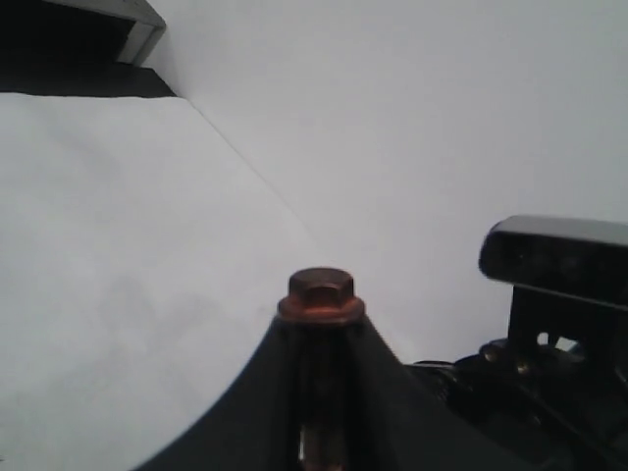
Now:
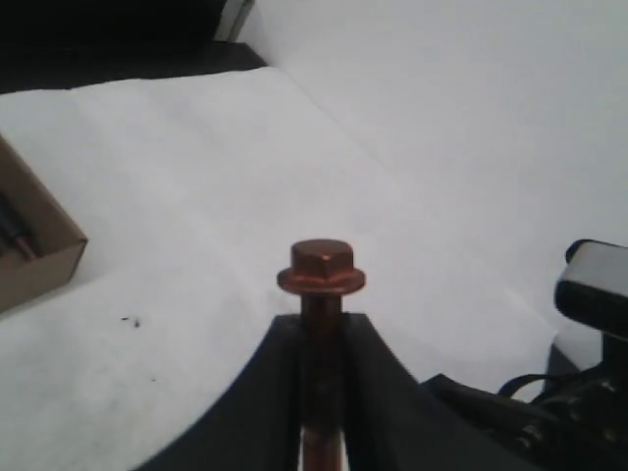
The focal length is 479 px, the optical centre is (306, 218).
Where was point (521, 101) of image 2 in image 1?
[372, 192]
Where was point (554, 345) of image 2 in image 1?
hidden
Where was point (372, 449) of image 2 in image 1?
on the gripper
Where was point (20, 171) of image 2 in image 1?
out of view
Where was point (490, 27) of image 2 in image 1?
[349, 122]
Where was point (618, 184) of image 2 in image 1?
[447, 277]
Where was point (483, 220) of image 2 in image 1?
hidden
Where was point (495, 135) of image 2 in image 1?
[347, 220]
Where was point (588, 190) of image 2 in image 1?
[423, 279]
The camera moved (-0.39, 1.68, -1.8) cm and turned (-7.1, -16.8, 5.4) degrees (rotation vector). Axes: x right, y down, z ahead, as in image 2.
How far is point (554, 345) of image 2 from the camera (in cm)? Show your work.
In image 1: hidden, so can't triangulate
Depth ≈ 55.1 cm
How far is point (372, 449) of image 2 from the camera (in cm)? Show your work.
In image 1: it moves with the camera, so can't triangulate
Depth ≈ 7.1 cm
